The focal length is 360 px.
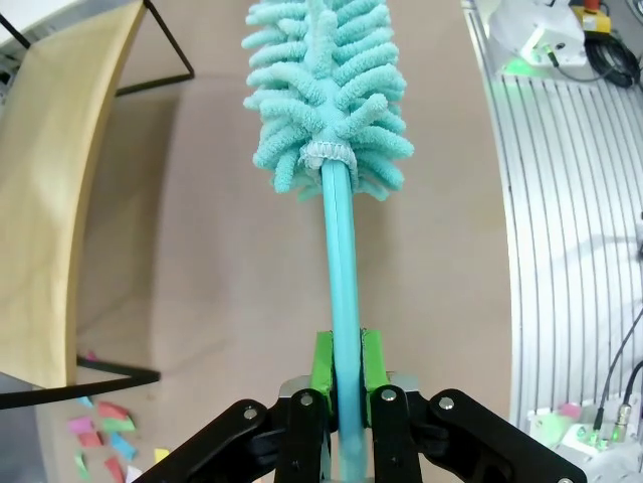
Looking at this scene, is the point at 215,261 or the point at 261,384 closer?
the point at 261,384

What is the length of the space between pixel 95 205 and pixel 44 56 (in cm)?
21.9

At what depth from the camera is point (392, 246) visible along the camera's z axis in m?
0.385

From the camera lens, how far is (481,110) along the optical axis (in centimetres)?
41.0

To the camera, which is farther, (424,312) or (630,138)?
(630,138)

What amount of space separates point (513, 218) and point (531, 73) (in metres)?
0.305

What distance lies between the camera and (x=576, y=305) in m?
0.481

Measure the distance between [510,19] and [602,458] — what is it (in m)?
0.735

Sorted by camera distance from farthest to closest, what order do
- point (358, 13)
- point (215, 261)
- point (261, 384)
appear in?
point (215, 261), point (261, 384), point (358, 13)

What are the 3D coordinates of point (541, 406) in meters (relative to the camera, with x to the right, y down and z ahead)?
(0.326, 0.240, 0.450)

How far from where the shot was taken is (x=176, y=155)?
432 millimetres

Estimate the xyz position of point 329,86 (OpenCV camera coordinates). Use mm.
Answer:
(1, -63, 133)

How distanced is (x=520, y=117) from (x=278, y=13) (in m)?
0.570

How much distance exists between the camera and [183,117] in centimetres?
44.4

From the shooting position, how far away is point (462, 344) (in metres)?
0.357

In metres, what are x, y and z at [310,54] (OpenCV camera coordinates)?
(-0.006, -0.078, 0.134)

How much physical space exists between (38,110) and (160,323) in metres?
0.281

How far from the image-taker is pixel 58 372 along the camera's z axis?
0.731ft

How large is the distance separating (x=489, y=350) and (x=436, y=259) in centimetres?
11.6

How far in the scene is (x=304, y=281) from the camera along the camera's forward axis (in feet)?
1.262

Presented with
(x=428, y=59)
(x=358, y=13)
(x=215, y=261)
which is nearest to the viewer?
(x=358, y=13)

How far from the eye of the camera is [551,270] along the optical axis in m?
0.498

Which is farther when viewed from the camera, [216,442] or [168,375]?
[168,375]
